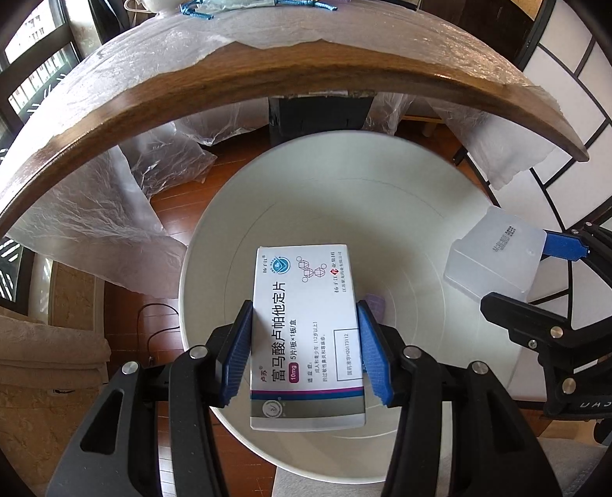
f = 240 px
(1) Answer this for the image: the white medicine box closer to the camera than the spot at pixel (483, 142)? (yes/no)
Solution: yes
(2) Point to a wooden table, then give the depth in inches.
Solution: (212, 86), 2.7 in
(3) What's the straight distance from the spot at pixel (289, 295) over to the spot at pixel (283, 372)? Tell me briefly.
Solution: 1.2 in or so.
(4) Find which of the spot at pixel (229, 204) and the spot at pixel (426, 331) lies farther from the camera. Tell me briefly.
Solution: Looks like the spot at pixel (426, 331).
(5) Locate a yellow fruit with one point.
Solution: I don't see the yellow fruit anywhere in the frame.
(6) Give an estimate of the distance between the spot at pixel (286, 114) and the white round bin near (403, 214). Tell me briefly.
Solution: Looks like 5.6 in.
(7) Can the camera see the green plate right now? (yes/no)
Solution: no
